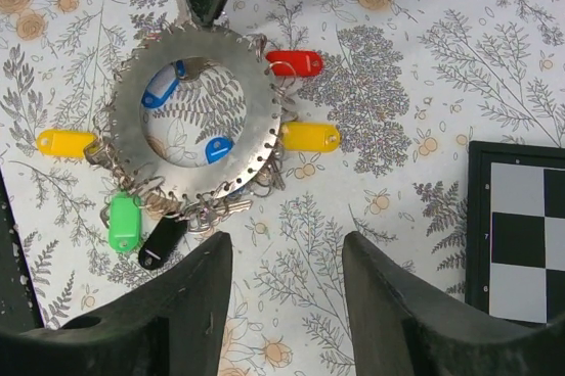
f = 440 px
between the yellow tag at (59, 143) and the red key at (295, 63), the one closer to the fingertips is the red key.
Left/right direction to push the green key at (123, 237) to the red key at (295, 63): right.
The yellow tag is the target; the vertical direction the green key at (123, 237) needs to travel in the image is up.
